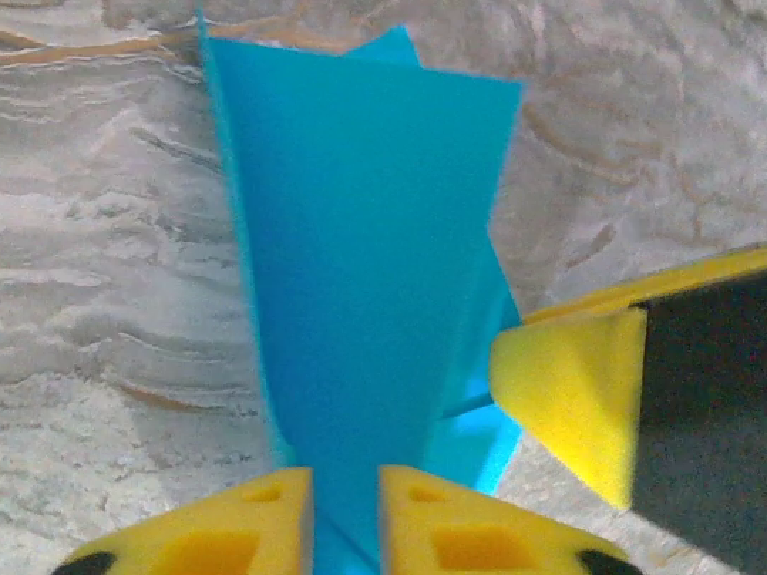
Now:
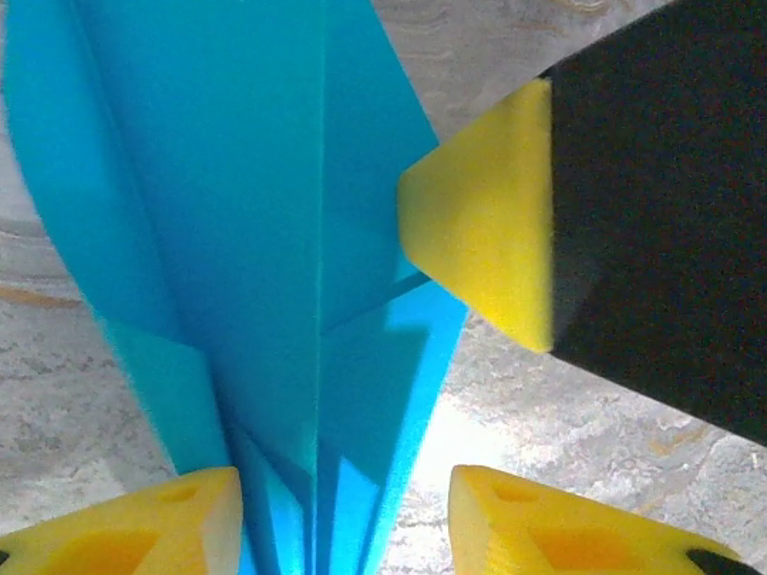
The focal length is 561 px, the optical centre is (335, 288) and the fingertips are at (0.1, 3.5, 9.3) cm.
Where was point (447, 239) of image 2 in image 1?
[537, 400]
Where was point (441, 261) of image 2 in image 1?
[529, 413]
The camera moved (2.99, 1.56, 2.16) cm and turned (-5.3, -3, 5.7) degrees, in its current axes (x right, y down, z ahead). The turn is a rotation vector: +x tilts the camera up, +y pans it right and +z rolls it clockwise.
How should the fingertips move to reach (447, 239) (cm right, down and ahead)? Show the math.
In image 1: (537, 400)
Lens distortion: small
Corrected for the turn = (537, 400) rotated by (5.3, 3, -5.7) degrees = (576, 327)
Shift in x = 576 - 447 = 129 px
Pixels from centre = 576 - 335 = 241 px
Depth = (focal length * move right - pixels from centre * move ahead) / shift = (561 * 2.99 - 241 * 2.16) / 129 = (1677.39 - 520.56) / 129 = 1156.83 / 129 = 9.0 cm
Right of the camera = (x - centre x) * depth / focal length = (447 - 335) * 9.0 / 561 = 1.8 cm
Down from the camera = (y - centre y) * depth / focal length = (239 - 288) * 9.0 / 561 = -0.8 cm
From the fingertips = (right, down, depth) - fingertips = (1.8, -0.8, 9.0) - (0.1, 3.5, 9.3) = (1.7, -4.3, -0.3) cm
Is that point where the fingertips would close? no
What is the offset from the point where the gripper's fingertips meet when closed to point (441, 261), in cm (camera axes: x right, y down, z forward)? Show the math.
In image 1: (529, 413)
Lens distortion: small
Corrected for the turn = (529, 413) rotated by (5.3, 3, -5.7) degrees = (568, 340)
Shift in x = 568 - 441 = 127 px
Pixels from centre = 568 - 335 = 233 px
Depth = (focal length * move right - pixels from centre * move ahead) / shift = (561 * 2.99 - 233 * 2.16) / 127 = (1677.39 - 503.28) / 127 = 1174.11 / 127 = 9.2 cm
Right of the camera = (x - centre x) * depth / focal length = (441 - 335) * 9.2 / 561 = 1.7 cm
Down from the camera = (y - centre y) * depth / focal length = (261 - 288) * 9.2 / 561 = -0.4 cm
From the fingertips = (right, down, depth) - fingertips = (1.7, -0.4, 9.2) - (0.1, 3.5, 9.3) = (1.6, -3.9, -0.1) cm
Is that point where the fingertips would close? no
